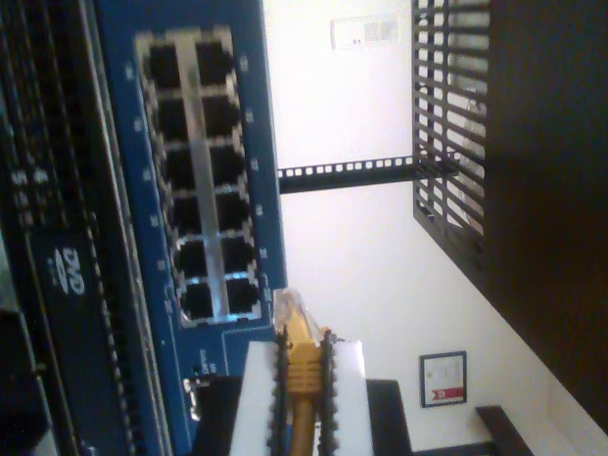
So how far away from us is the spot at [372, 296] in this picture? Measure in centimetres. about 365.9cm
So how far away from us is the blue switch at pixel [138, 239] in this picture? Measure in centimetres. about 17.9cm
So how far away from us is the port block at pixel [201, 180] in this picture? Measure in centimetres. about 17.6cm
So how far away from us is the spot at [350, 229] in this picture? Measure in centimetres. about 342.0cm
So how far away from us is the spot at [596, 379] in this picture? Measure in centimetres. about 30.3cm
